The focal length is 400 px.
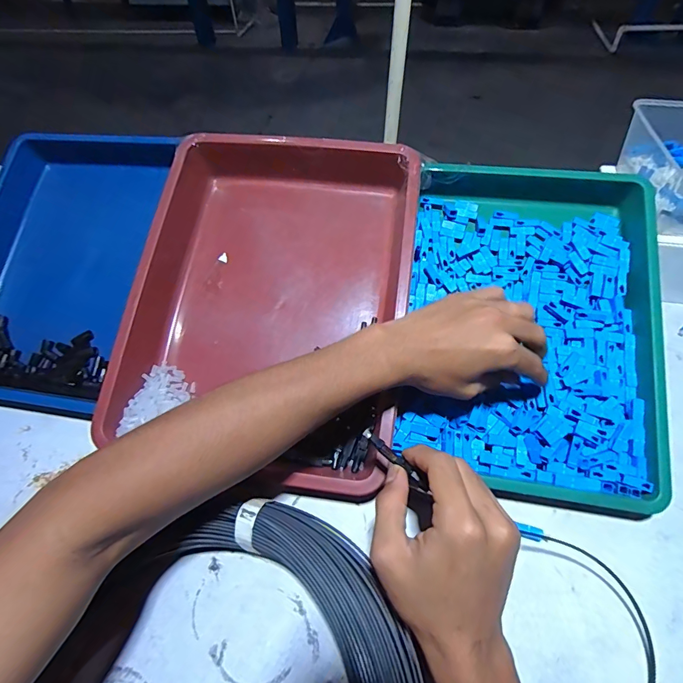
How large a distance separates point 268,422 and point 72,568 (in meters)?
0.123

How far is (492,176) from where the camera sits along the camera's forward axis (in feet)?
1.384

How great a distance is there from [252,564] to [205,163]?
416mm

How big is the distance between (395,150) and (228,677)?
47.5 centimetres

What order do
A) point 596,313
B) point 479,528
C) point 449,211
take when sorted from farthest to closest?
point 449,211 > point 596,313 > point 479,528

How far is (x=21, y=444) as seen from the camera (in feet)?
1.296

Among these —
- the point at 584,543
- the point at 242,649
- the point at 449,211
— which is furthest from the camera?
the point at 449,211

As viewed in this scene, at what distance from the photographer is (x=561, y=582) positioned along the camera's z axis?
314 mm

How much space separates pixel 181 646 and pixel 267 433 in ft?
0.600

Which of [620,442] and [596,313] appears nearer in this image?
[620,442]

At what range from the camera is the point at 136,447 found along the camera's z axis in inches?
9.15

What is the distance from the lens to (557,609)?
0.304 meters

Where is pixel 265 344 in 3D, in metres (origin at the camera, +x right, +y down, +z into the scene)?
(-0.080, 0.003, 0.417)

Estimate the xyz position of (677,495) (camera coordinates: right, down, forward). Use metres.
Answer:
(0.298, 0.137, 0.353)

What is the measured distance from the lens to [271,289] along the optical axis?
0.432 m

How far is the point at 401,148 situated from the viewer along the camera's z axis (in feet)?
1.352

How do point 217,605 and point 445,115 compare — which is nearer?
point 217,605

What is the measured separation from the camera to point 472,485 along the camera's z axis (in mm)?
249

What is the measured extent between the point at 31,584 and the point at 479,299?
32.9 centimetres

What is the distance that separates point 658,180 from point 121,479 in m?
0.617

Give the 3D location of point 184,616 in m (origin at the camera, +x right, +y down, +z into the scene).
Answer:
(-0.120, 0.210, 0.305)

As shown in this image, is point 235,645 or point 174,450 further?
point 235,645

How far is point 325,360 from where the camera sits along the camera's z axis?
0.285 m
